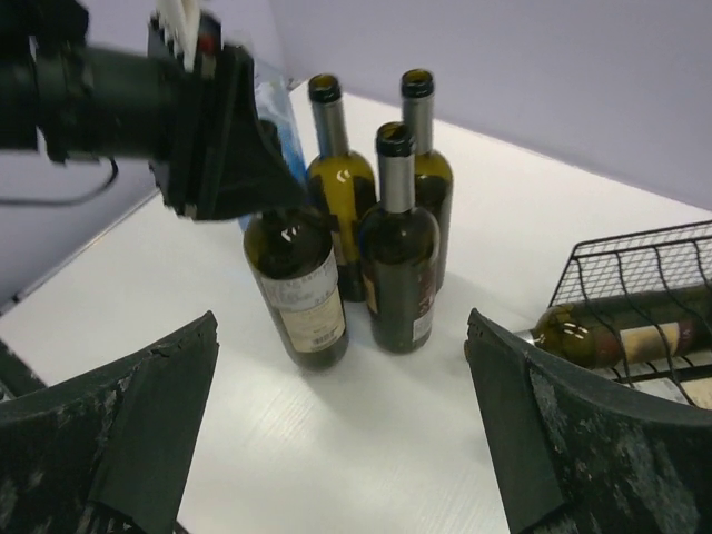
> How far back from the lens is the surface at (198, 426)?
~5.2 inches.
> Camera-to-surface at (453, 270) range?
~23.3 inches.
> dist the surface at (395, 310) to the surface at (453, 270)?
~7.0 inches.
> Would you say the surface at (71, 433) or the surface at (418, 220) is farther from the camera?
The surface at (418, 220).
